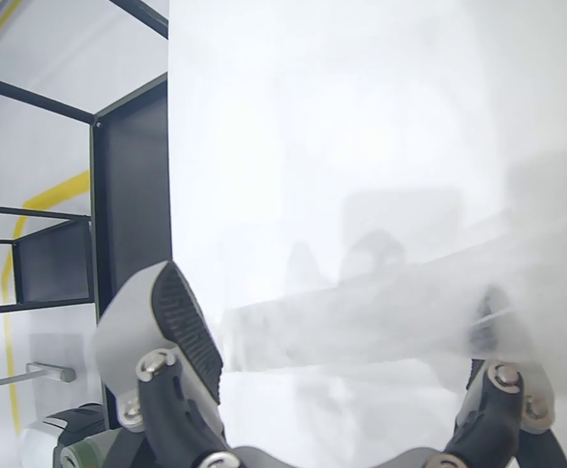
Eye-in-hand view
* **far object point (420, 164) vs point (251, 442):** point (251, 442)
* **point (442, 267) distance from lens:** 16.1 cm
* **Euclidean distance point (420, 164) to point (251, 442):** 23.3 cm
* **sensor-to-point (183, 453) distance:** 6.6 cm
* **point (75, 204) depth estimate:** 158.3 cm
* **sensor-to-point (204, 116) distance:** 27.9 cm
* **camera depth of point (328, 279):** 20.0 cm
